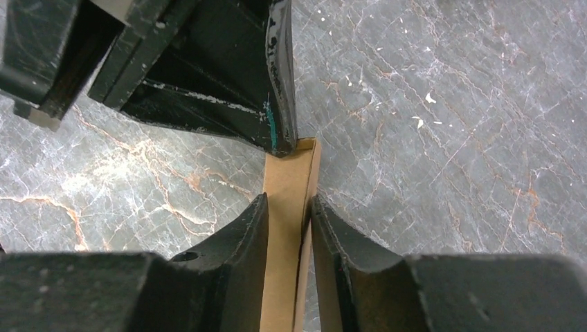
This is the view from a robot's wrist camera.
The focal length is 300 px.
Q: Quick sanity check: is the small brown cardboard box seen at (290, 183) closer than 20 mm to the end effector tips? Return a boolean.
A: True
